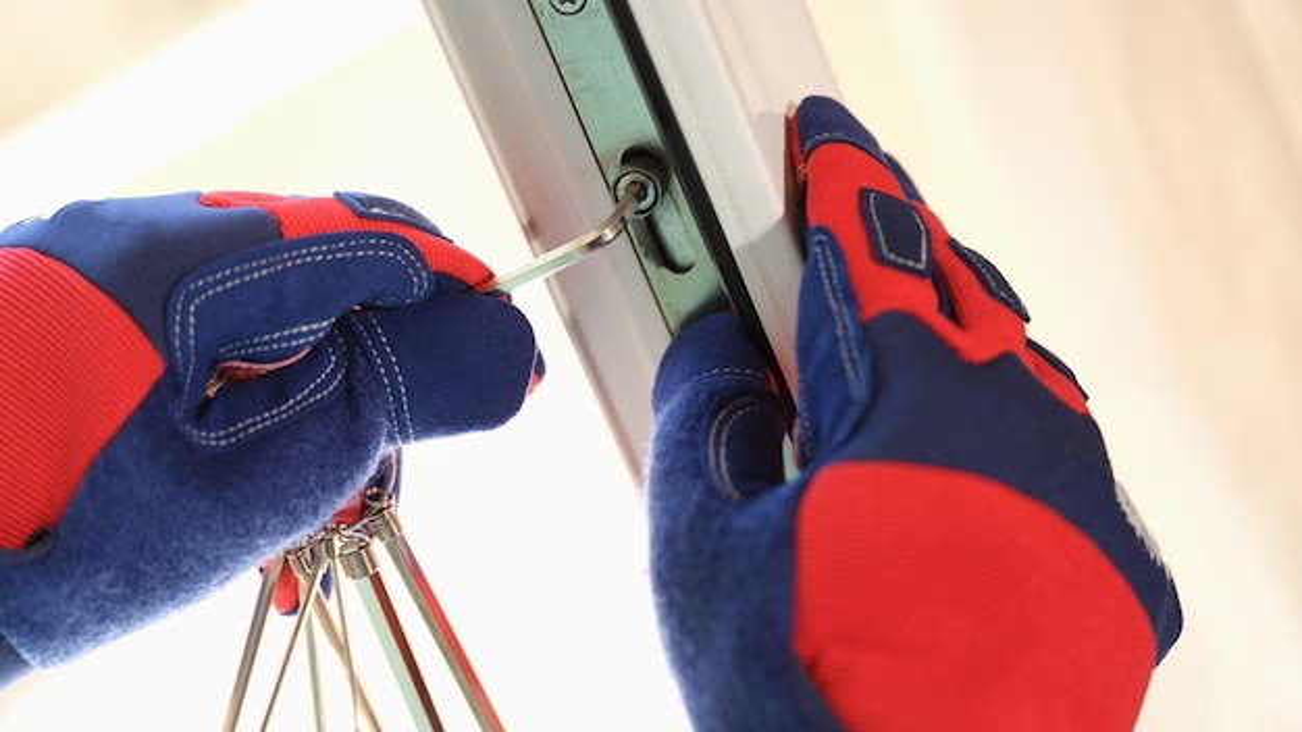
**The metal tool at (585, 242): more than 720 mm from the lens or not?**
No

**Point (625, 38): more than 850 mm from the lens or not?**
No

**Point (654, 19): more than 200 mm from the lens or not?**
Yes

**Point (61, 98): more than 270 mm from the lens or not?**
Yes

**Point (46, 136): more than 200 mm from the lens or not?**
Yes

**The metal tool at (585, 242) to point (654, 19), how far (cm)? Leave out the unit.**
4.5

